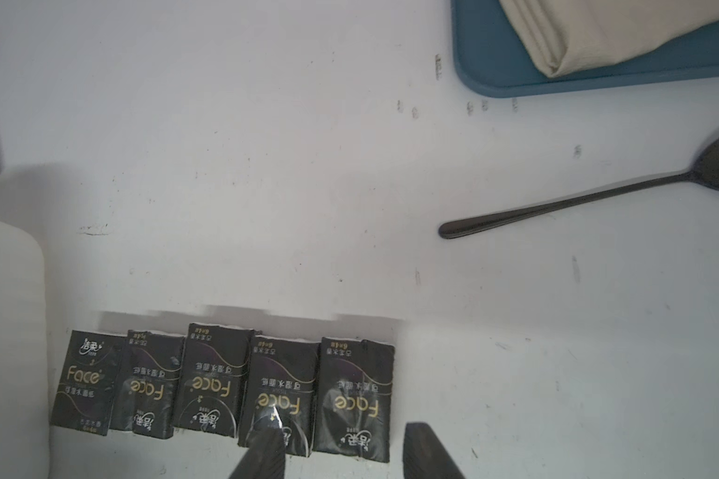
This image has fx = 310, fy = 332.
- What vertical correction in the tool frame aligns the tool tip with the blue tray at (x=495, y=66), in inches? A rough figure will do. Leave out the unit. Positive means down.
= -4
- Identify whether the packet at (x=355, y=362) is left or right of the gripper in the image.
= right
- What's the approach distance from the fingertips to the blue tray at (x=495, y=66), in inches? A rough figure will do. Leave out the unit.
= 7
- How far must you still advance to be level with the packet at (x=355, y=362), in inches? A rough figure will do. Leave out the unit.
= 3
